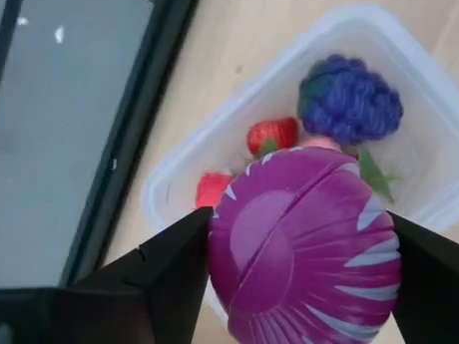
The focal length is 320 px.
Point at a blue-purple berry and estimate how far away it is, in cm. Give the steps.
Location: (350, 98)
Edges: (299, 85), (400, 117)
Apparent span = sqrt((400 - 299)**2 + (117 - 85)**2) = 106 px
True span ~ 5.8 cm
Depth = focal length * true span / apparent span = 320 * 5.8 / 106 = 17.5 cm
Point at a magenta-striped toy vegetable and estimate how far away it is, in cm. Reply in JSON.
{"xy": [302, 246], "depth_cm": 7.5}
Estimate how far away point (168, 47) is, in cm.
21.7
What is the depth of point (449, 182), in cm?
20.4
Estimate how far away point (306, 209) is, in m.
0.078
